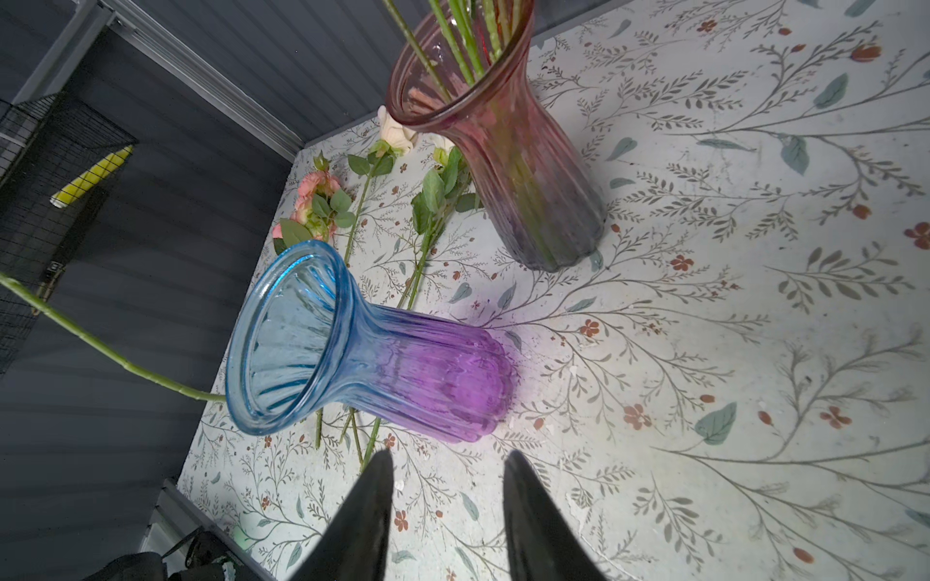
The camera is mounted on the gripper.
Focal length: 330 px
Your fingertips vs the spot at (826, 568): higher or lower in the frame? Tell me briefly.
The fingertips are higher in the frame.
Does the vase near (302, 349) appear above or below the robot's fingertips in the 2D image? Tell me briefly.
In the 2D image, the vase near (302, 349) is above the robot's fingertips.
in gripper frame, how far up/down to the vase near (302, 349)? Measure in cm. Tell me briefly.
Move 4.8 centimeters down.
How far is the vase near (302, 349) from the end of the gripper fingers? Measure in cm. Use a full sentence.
The straight-line distance between the gripper tips and the vase near (302, 349) is 15.8 centimeters.
